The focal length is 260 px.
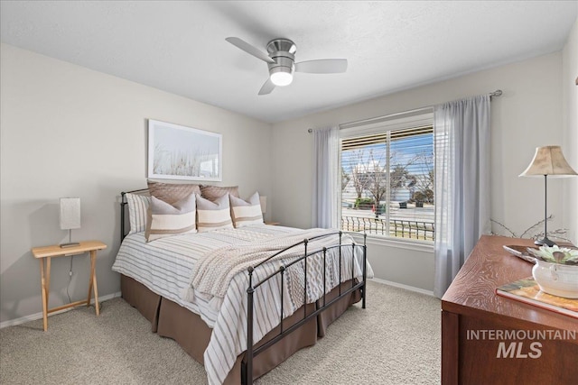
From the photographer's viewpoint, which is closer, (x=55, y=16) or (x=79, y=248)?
(x=55, y=16)

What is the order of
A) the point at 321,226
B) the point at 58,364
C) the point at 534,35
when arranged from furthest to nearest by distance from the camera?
1. the point at 321,226
2. the point at 534,35
3. the point at 58,364

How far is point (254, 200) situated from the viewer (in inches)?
150

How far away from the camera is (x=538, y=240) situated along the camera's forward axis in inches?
70.9

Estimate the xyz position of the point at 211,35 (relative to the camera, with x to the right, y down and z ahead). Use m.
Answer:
(-0.68, -1.38, 2.28)

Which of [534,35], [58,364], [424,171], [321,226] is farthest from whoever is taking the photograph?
[321,226]

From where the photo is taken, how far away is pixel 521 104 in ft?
8.67

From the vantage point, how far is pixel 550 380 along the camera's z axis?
762mm

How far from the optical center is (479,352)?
0.87 meters

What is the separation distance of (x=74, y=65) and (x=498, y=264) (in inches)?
160

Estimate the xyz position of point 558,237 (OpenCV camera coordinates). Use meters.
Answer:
(2.56, 0.43, 2.47)

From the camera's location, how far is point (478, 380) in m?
0.86

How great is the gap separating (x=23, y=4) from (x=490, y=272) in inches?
136

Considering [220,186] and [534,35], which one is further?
[220,186]

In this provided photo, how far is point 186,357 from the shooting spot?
1.98 m

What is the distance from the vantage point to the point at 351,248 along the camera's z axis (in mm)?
2742

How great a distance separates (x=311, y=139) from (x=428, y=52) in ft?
7.16

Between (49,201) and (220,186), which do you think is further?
(220,186)

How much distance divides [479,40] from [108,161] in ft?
13.1

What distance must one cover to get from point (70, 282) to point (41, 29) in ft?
7.97

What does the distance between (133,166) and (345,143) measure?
301 cm

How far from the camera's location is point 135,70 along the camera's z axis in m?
2.94

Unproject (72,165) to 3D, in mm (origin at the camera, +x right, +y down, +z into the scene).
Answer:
(-2314, -290, 2785)
